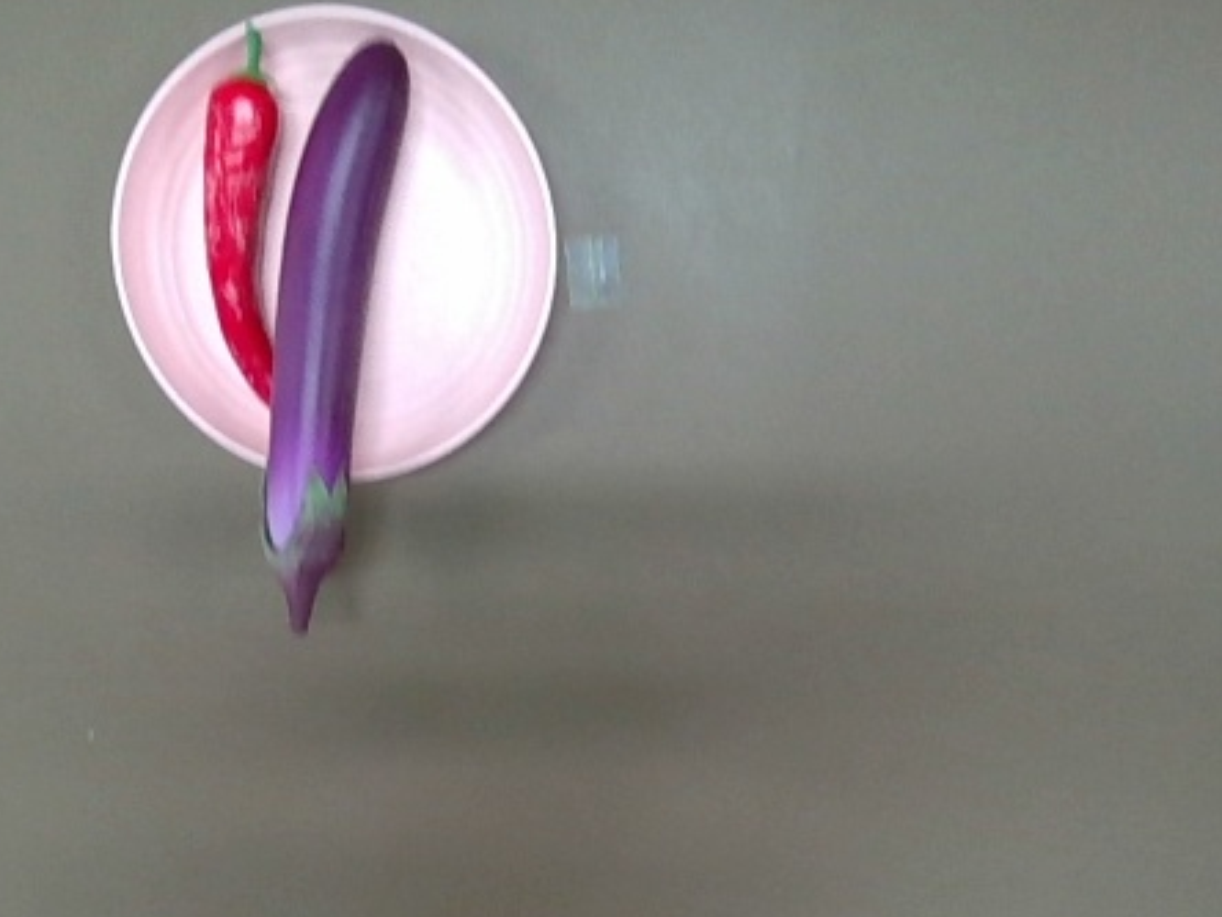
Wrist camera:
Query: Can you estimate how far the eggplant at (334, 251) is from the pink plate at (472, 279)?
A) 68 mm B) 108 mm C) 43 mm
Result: A)
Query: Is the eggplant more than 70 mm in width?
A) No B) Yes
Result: A)
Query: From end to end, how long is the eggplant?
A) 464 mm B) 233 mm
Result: B)
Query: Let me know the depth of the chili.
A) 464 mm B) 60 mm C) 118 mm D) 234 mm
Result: A)
